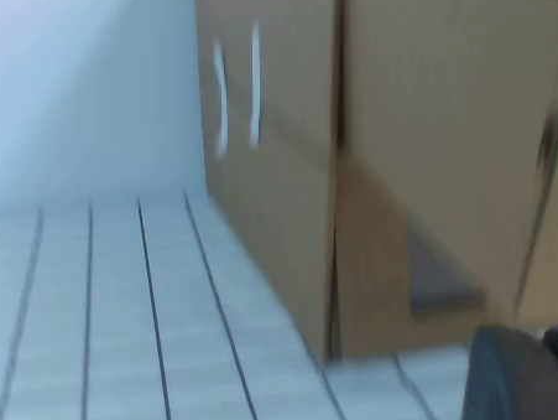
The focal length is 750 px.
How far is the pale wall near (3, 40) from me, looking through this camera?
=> 66.3 cm
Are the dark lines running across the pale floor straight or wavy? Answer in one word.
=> Straight
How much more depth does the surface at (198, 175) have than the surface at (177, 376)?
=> 30.7 cm
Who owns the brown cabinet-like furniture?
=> I can't tell from the photo who owns it.
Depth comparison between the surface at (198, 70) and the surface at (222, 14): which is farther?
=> The surface at (198, 70)
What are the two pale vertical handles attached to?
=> They are attached to the brown cabinet-like panels.
